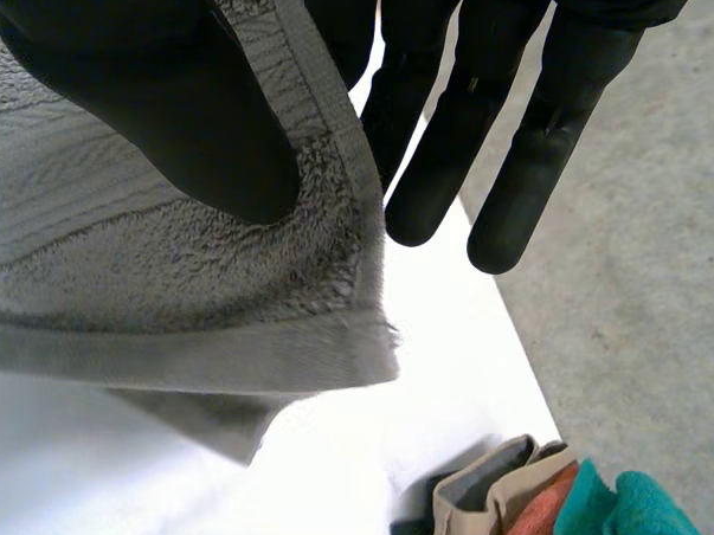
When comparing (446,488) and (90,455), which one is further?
(446,488)

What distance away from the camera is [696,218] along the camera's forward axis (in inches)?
22.20

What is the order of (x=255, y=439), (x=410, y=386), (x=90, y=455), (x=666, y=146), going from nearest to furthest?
(x=90, y=455) → (x=255, y=439) → (x=410, y=386) → (x=666, y=146)

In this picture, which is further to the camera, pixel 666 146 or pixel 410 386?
pixel 666 146

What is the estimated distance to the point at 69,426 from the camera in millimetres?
241

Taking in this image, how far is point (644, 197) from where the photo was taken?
1.944 ft

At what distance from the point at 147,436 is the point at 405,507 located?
0.23 m

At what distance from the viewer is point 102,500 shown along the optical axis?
0.24m

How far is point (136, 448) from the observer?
26.1 centimetres

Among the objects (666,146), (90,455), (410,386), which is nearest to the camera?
(90,455)

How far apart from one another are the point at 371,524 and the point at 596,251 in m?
0.47

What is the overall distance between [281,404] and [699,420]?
0.56m

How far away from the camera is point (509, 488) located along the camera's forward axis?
36.7cm

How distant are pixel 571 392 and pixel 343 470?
455 millimetres

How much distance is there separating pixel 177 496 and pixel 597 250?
0.59 metres

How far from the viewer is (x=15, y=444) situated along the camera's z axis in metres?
0.22

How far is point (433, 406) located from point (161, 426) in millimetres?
288

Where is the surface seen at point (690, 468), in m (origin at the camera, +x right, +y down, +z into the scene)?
(0.433, 0.260, 0.609)

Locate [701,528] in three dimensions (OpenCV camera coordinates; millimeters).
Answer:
(447, 339, 613)

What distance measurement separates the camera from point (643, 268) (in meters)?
0.61

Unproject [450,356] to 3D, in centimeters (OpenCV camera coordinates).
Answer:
(10.8, 10.3, 54.1)

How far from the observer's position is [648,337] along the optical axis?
614mm

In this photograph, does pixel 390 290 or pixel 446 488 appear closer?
pixel 446 488
